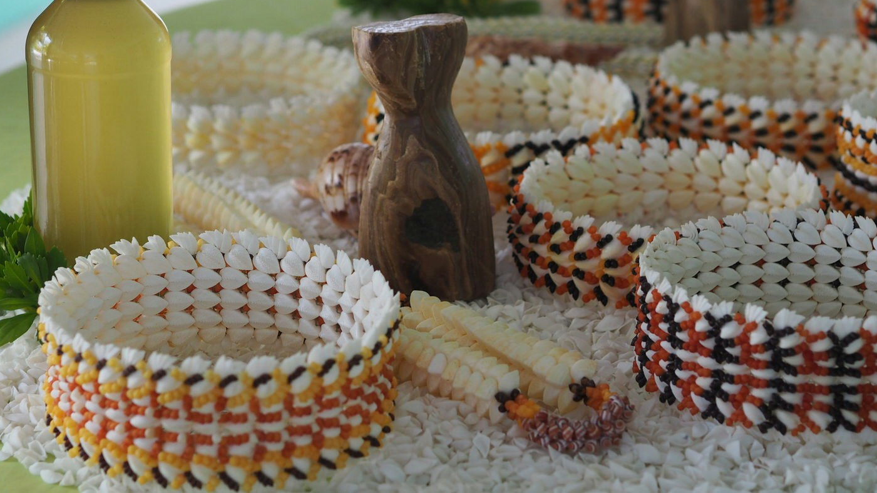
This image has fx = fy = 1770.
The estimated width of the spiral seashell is 0.05 m.
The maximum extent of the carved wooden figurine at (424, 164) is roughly 0.17 m.
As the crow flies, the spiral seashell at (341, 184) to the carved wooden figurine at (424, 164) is 0.11 m.
